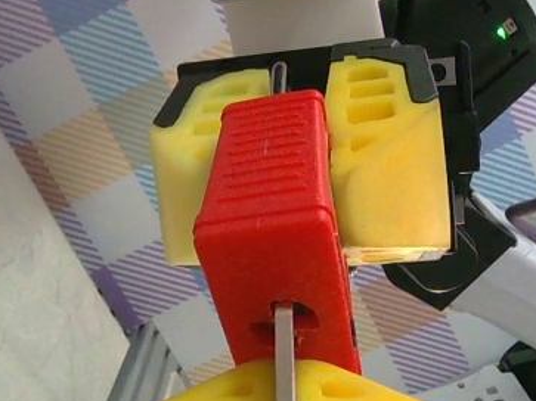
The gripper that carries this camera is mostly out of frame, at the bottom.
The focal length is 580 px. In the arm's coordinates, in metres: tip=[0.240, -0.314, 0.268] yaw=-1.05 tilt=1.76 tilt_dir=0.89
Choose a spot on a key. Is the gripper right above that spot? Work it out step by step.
Key: pixel (287, 375)
Spot straight below the gripper: (287, 395)
Offset right in the picture ≈ -0.009 m
Offset up in the picture ≈ -0.017 m, ignoring height (the point only appears above the landing spot because of the viewpoint)
Picture right, in the arm's axes = (cos(yaw), sin(yaw)) = (cos(-1.05), sin(-1.05)) = (0.498, -0.867)
Picture up, in the arm's axes = (-sin(yaw), cos(yaw)) = (0.867, 0.498)
Move = offset right × picture right + offset up × picture up = -0.009 × (0.498, -0.867) + (-0.017) × (0.867, 0.498) = (-0.019, -0.001) m
New position = tip + move = (0.240, -0.314) + (-0.019, -0.001) = (0.221, -0.315) m
Length of the move = √((-0.019)² + (-0.001)²) = 0.019 m
Lined up (within 0.02 m)? 0.019 < 0.02, so yes
